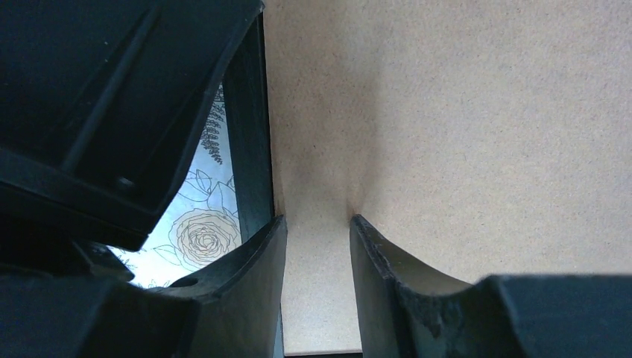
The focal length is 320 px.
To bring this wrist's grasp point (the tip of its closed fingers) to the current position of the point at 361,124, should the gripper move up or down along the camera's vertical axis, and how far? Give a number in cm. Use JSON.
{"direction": "up", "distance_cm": 4.1}

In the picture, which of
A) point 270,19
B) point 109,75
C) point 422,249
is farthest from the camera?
point 422,249

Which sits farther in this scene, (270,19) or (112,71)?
(270,19)

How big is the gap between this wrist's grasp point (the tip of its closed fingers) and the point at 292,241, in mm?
14

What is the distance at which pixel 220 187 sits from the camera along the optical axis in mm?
132

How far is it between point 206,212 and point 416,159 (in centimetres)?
9.2

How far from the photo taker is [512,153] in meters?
0.137

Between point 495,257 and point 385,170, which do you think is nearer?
point 385,170

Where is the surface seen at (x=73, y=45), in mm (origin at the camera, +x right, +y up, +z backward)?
(-46, 26, -60)

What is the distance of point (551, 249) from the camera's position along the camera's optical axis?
6.45 inches

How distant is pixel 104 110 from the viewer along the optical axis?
0.064 m

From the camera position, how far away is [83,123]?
0.061 m

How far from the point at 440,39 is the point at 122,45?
99 mm

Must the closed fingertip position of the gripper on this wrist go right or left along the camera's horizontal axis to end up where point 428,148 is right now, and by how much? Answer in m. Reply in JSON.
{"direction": "right", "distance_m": 0.046}

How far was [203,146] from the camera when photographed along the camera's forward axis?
12.3 centimetres

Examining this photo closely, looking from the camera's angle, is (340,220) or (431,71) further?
(340,220)

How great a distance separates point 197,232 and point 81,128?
0.088 metres

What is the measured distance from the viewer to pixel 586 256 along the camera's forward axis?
16.8cm

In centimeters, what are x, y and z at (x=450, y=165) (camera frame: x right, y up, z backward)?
(5.6, 0.8, -13.8)

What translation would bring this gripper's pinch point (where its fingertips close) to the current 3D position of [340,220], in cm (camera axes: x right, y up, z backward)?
(1.1, 0.1, 0.3)

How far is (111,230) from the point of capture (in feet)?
0.209

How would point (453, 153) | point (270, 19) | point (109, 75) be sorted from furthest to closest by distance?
point (453, 153)
point (270, 19)
point (109, 75)

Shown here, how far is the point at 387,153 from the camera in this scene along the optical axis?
133 millimetres

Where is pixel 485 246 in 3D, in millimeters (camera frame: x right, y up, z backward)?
(83, -32, -159)

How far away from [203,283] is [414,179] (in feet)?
0.322

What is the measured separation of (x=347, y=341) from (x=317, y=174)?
107 mm

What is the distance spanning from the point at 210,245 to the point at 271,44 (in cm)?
9.0
